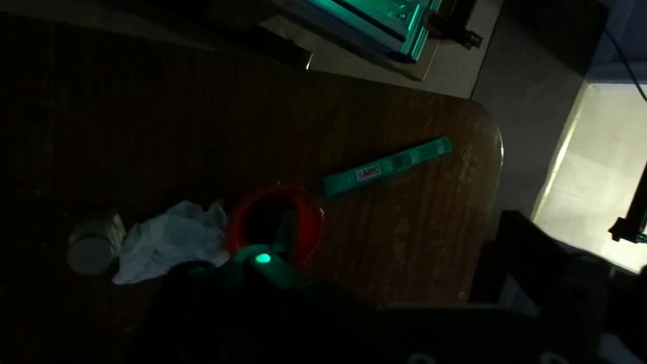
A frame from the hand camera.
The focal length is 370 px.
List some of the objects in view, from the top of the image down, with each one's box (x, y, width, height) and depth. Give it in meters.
- green rectangular box: [323, 136, 129, 60], 0.640 m
- red bowl: [226, 185, 99, 80], 0.576 m
- white plastic bag: [113, 201, 116, 83], 0.513 m
- small jar: [67, 211, 59, 64], 0.394 m

